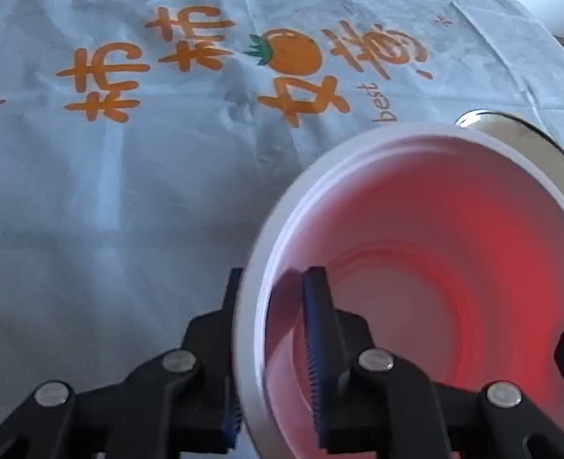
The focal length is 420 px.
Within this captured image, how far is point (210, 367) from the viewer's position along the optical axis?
0.083 meters

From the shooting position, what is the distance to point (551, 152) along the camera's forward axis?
0.700 feet

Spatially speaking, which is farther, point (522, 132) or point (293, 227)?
point (522, 132)

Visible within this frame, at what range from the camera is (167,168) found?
0.213 m

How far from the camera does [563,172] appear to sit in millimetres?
209

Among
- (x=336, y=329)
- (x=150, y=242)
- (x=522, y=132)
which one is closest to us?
(x=336, y=329)

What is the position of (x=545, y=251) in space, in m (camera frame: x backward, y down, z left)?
(-0.119, 0.010, -0.087)

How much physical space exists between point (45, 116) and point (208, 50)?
120 mm

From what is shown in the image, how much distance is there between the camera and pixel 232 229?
20.2 centimetres

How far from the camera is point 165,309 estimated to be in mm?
176

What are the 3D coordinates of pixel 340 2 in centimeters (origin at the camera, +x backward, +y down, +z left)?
(-34.0, -20.7, -5.5)

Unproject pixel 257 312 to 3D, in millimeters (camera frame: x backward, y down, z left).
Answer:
(-85, 17, 5)

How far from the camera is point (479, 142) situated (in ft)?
0.375

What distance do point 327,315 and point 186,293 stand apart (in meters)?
0.101

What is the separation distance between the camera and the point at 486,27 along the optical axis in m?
0.378

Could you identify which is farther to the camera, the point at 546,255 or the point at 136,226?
the point at 136,226

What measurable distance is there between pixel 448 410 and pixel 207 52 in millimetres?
264

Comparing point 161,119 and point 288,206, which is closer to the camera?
point 288,206

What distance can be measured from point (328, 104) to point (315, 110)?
1.2cm

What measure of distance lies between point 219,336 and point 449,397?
51mm

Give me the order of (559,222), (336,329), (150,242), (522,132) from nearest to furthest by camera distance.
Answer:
(336,329), (559,222), (150,242), (522,132)

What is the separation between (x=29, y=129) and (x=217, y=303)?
5.96 inches

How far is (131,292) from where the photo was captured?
0.579ft
